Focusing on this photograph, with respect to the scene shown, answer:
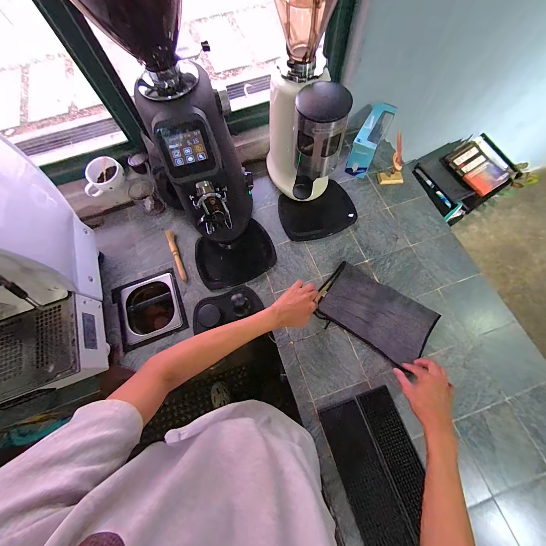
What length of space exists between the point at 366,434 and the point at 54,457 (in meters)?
0.600

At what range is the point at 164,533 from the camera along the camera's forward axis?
0.222 meters

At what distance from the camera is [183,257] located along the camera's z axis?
2.516 feet

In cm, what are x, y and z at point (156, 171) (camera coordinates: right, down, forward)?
(-35.1, -30.4, 71.7)

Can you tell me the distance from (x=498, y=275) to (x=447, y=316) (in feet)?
5.267

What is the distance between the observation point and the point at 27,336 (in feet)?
1.799

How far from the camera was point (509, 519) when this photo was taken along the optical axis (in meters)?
0.515

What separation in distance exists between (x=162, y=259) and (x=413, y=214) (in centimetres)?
84.1

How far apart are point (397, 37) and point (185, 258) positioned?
91.8 cm

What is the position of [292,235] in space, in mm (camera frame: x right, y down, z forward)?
(65, -125, 785)

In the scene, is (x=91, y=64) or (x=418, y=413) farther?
(x=91, y=64)

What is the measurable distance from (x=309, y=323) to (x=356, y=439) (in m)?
0.295

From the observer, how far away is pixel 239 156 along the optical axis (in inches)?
33.05

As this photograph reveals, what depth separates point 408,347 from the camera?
636 mm

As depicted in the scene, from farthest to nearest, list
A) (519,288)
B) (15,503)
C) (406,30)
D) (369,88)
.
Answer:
1. (519,288)
2. (369,88)
3. (406,30)
4. (15,503)

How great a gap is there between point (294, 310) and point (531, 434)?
2.057 feet

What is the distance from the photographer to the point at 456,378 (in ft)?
1.989

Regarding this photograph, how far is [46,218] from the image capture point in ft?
2.044

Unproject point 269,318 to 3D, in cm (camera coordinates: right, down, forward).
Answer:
(-0.8, 10.5, 55.4)

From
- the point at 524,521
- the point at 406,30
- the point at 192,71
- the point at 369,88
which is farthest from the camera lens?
the point at 369,88

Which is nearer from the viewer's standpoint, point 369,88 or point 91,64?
point 91,64

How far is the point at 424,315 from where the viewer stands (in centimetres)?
65.4

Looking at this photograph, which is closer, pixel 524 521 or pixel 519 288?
pixel 524 521
